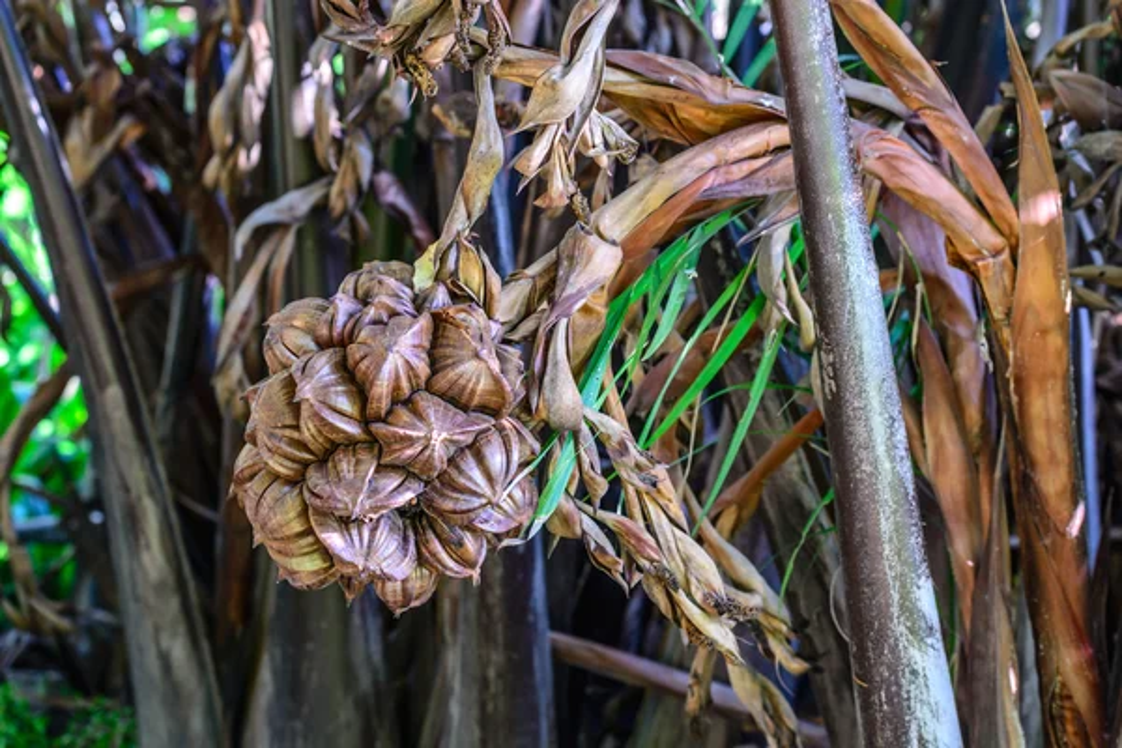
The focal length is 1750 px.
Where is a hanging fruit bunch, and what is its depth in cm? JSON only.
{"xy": [386, 436], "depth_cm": 132.3}
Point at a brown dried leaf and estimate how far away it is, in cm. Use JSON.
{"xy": [1046, 438], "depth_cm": 165.5}
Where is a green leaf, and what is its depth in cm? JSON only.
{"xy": [606, 348], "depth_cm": 150.5}
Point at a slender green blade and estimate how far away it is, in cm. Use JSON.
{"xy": [748, 414], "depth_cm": 160.6}
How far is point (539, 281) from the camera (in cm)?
147.6
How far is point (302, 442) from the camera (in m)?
1.35
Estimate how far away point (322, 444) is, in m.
1.34
